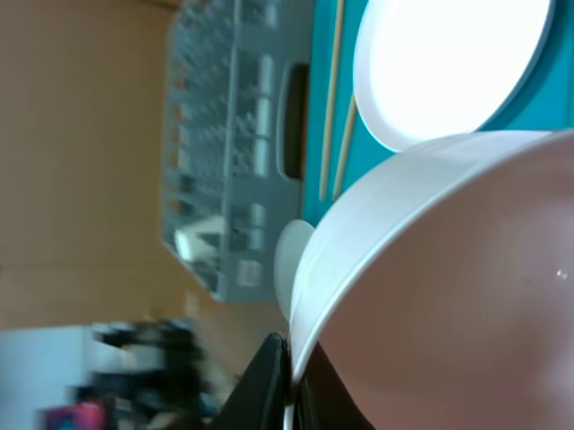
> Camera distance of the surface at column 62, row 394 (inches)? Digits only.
124.5
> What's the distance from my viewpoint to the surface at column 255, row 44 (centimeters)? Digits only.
47.5
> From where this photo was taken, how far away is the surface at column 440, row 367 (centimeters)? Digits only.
13.8
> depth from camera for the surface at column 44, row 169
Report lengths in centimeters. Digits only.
87.3
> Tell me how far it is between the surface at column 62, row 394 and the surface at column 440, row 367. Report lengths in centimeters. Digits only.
383.6
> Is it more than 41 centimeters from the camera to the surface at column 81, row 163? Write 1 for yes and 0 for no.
1
